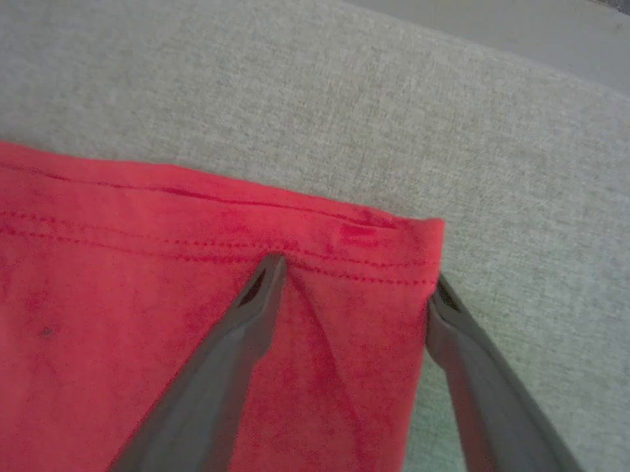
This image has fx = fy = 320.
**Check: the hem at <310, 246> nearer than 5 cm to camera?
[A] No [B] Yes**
[A] No

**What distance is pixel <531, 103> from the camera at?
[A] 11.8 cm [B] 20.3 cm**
[A] 11.8 cm

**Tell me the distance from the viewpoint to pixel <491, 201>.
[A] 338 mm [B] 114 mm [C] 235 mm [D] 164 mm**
[B] 114 mm

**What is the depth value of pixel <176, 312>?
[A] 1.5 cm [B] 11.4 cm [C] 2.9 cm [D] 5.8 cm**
[B] 11.4 cm

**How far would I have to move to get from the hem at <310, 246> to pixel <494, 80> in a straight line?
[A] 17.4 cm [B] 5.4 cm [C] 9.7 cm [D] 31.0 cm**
[C] 9.7 cm

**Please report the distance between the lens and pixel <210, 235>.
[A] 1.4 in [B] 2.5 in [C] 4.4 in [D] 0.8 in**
[C] 4.4 in

